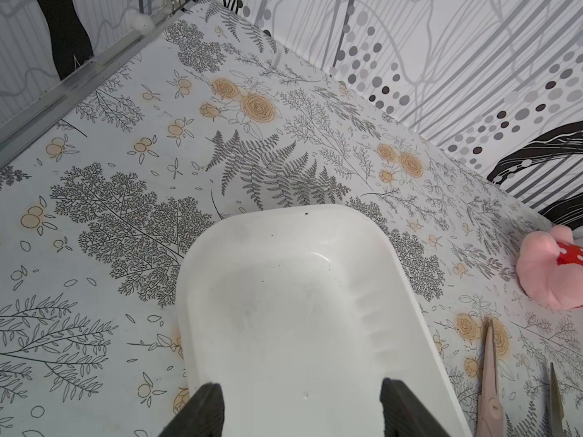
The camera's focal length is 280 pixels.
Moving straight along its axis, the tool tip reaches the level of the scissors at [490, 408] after 10.7 cm.
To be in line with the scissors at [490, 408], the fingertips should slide 18.4 cm right.
